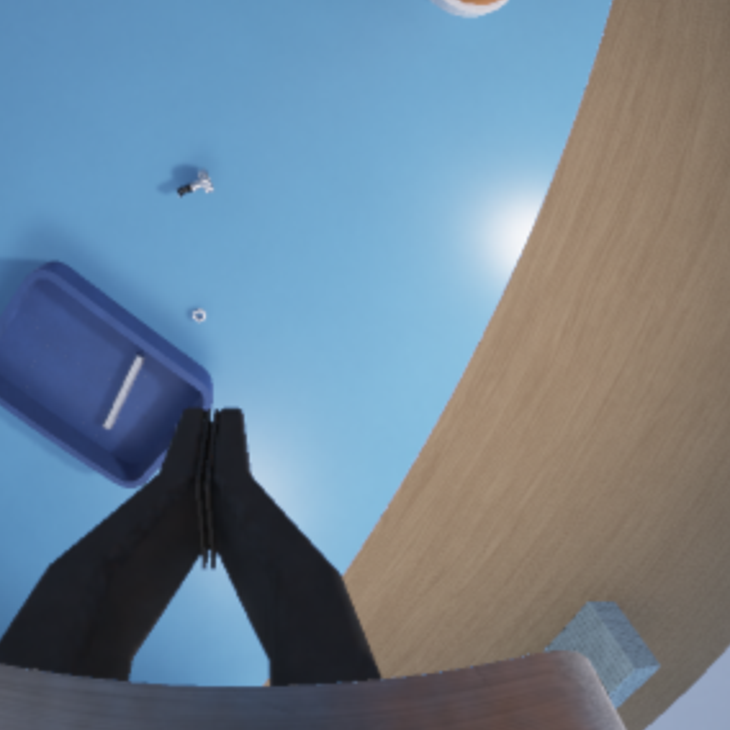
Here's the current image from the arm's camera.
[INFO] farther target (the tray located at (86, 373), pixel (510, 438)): pixel (510, 438)
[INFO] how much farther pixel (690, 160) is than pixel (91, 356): 3.0 ft
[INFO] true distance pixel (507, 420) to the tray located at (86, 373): 4.0 ft
